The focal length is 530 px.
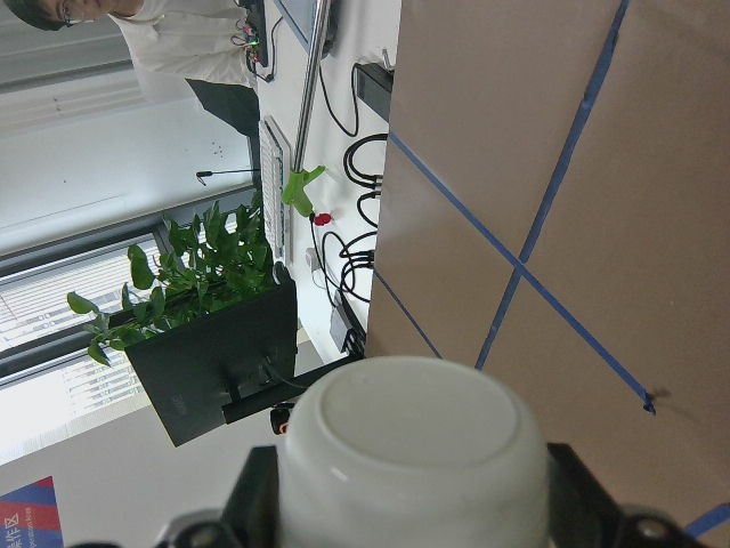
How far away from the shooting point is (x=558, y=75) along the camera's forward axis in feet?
1.254

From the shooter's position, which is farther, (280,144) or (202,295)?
(202,295)

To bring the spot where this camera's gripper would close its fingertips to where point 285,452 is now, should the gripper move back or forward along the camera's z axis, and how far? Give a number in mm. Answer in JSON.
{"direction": "back", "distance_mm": 32}

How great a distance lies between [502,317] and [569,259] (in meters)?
0.130

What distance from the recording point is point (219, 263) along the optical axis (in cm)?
298.1

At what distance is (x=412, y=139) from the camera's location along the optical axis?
58.3cm

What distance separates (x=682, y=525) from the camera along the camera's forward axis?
0.424 metres

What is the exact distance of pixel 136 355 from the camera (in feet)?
2.953

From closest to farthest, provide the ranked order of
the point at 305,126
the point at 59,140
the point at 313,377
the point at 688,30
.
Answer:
1. the point at 688,30
2. the point at 305,126
3. the point at 313,377
4. the point at 59,140

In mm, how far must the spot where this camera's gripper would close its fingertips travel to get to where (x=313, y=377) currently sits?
1018

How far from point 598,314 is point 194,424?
0.980 meters

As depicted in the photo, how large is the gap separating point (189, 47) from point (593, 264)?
129.9cm

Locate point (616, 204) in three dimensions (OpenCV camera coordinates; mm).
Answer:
(177, -49, 376)

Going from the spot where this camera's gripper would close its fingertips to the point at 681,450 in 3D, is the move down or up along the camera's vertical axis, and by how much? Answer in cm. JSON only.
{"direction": "down", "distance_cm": 7.6}

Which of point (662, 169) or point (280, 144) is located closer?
point (662, 169)

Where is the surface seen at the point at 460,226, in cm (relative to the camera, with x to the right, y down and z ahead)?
(9.8, -5.0, 55.9)

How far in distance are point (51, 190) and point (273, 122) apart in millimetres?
2901

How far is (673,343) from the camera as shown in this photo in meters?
0.373

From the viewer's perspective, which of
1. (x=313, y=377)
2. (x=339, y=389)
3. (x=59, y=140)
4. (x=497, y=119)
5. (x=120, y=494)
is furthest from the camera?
(x=59, y=140)

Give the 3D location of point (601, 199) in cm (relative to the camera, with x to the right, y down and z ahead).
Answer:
(17.1, -5.4, 38.6)

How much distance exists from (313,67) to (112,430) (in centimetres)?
227.3

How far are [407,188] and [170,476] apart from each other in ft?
7.199

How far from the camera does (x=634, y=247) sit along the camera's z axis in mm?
374

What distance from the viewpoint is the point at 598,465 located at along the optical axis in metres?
0.493

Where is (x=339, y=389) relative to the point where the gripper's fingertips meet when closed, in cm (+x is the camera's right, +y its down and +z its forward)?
(-1.9, -2.8, -2.6)

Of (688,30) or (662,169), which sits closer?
(688,30)

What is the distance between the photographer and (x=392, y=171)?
0.647 metres
